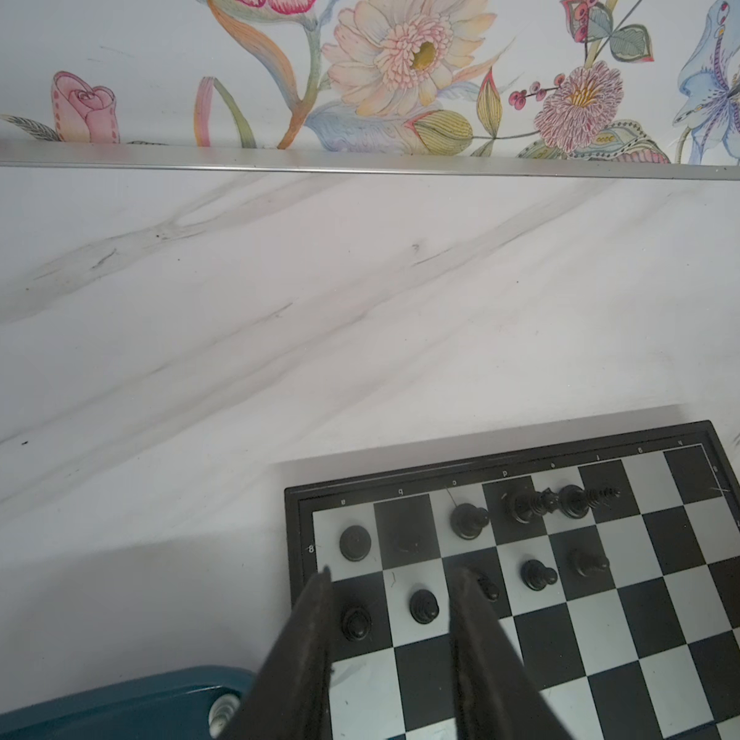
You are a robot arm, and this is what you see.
Would shoving the board seen at (664, 645) leftward bring it closer to the middle of the picture?
Answer:
yes
Would it be wrong to say the part of the board seen at (664, 645) is in the left half of the picture?
Answer:
yes
